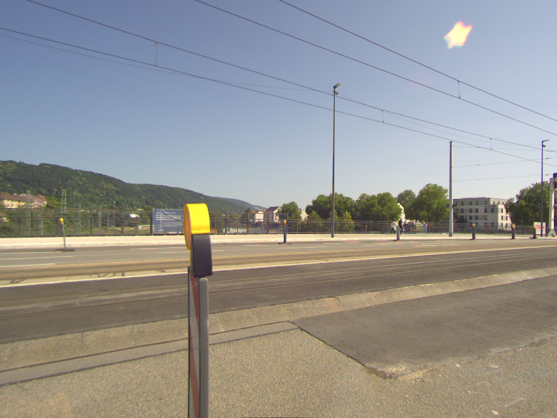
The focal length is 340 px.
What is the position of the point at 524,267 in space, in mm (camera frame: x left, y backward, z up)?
(-6277, -8732, -1433)

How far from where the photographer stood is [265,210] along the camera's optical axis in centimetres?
3078

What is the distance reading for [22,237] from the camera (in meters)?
20.4

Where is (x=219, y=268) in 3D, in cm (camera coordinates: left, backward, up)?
(135, -784, -131)

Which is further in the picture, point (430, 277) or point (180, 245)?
point (180, 245)

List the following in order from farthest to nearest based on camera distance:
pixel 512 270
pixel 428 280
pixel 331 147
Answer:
pixel 331 147, pixel 512 270, pixel 428 280

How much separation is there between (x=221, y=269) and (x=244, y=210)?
873 inches

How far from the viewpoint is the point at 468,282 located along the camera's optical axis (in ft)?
23.9

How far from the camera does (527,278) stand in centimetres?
808

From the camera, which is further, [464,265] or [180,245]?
[180,245]

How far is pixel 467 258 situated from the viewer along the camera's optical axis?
10.5 metres

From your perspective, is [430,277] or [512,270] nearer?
[430,277]

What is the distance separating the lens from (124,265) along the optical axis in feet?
27.9

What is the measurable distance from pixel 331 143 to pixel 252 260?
2114cm

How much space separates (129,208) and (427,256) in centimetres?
2125

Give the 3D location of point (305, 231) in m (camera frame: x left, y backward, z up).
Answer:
(-2.57, -32.60, -2.02)

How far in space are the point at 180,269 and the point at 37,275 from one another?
9.00ft

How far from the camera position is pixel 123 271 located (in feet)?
23.9

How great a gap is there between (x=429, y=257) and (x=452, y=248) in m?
3.82

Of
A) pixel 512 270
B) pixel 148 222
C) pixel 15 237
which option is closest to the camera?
pixel 512 270

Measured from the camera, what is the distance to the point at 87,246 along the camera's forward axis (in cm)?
1708

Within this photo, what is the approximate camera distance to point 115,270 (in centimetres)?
740

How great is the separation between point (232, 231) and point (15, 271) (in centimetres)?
2183
